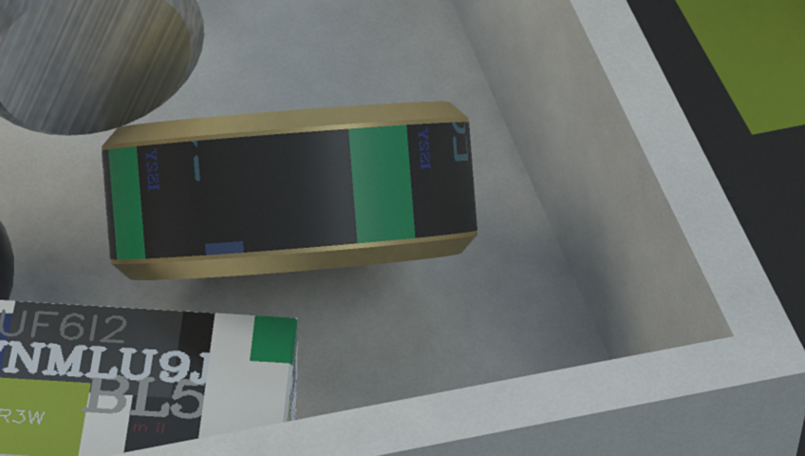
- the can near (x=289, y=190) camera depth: 58 centimeters.
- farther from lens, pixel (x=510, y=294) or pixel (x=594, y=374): Pixel (x=510, y=294).
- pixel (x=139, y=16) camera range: 60 centimeters.
